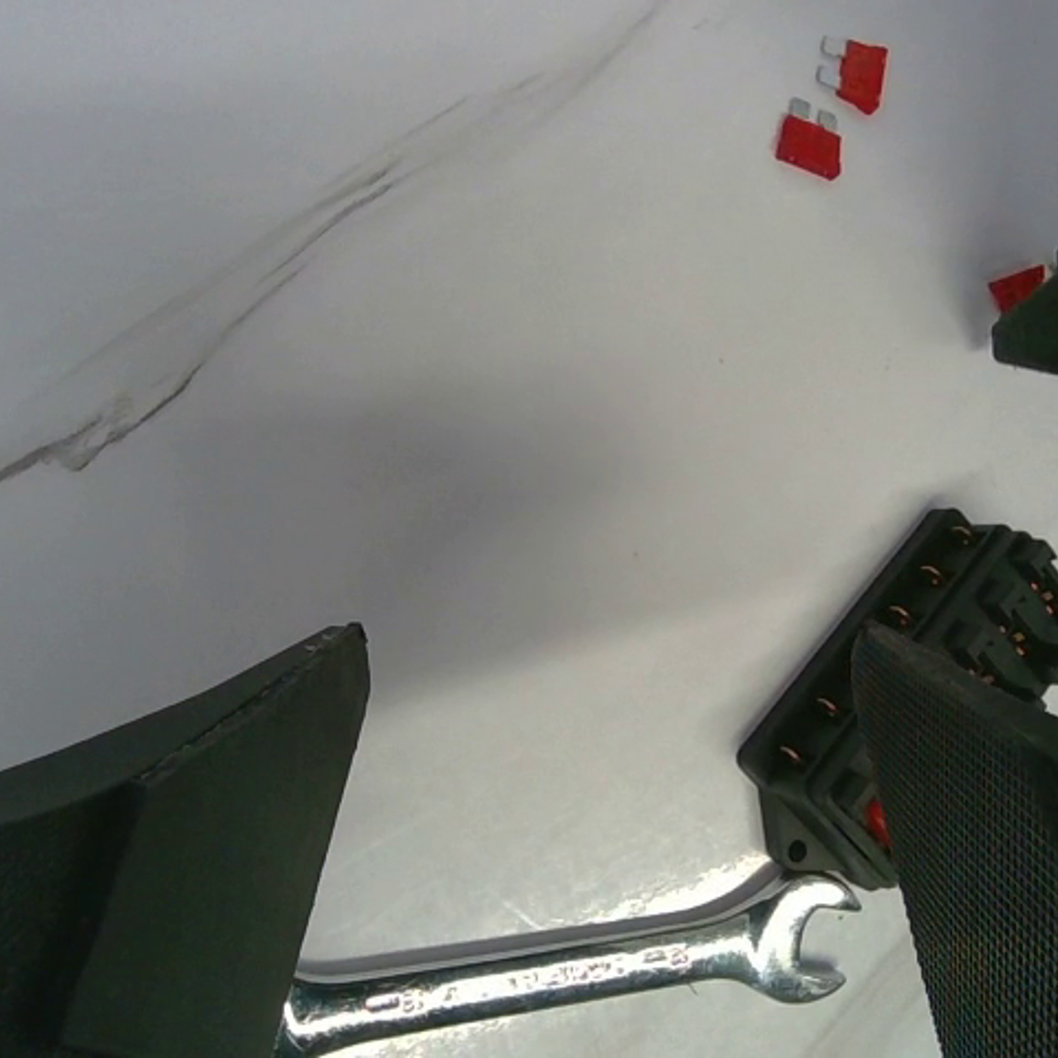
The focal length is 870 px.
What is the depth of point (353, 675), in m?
0.146
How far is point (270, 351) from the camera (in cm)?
18.5
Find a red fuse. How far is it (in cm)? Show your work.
Position in the image: (812, 144)
Edges: (780, 126), (841, 151)
Size in the image = √((841 − 780)² + (151 − 126)²) = 66 px
Actual size ≈ 1.9 cm
Depth = focal length × actual size / size in the image = 870 × 1.9 / 66 = 25.0 cm
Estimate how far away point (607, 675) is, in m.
0.208
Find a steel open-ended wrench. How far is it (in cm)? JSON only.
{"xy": [743, 937], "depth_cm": 21.2}
